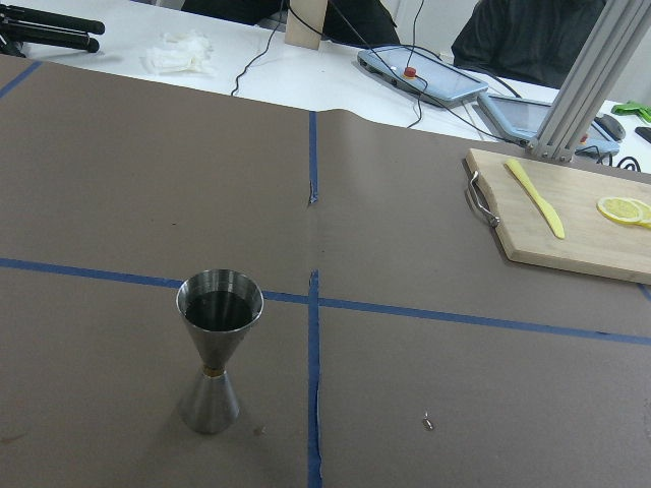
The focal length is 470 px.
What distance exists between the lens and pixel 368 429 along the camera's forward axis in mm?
354

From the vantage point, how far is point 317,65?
1183 mm

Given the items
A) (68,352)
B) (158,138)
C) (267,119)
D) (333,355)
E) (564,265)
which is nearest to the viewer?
(68,352)

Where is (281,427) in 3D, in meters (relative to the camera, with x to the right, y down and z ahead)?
(-0.032, 0.130, 0.340)

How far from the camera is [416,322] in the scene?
445 millimetres

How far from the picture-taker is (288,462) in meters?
0.323

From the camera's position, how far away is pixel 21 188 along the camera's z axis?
471 mm

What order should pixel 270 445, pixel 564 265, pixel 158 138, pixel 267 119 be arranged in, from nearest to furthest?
1. pixel 270 445
2. pixel 564 265
3. pixel 158 138
4. pixel 267 119

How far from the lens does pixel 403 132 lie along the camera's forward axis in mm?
746

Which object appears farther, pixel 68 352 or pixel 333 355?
pixel 333 355

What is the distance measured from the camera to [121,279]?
41.3 cm

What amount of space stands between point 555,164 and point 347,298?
19.46 inches

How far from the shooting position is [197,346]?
274mm

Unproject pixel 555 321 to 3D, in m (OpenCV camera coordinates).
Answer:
(0.237, 0.077, 0.486)

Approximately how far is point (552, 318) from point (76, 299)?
1.482 feet

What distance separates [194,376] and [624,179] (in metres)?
0.721

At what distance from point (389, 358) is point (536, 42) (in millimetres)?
1572

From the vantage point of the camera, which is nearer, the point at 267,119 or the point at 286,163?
the point at 286,163

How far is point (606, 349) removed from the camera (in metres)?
0.471

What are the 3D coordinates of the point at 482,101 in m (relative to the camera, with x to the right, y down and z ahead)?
(0.384, -0.357, 1.160)

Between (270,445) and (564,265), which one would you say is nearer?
(270,445)

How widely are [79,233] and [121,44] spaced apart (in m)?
0.765

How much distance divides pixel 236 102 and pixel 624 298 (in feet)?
1.884
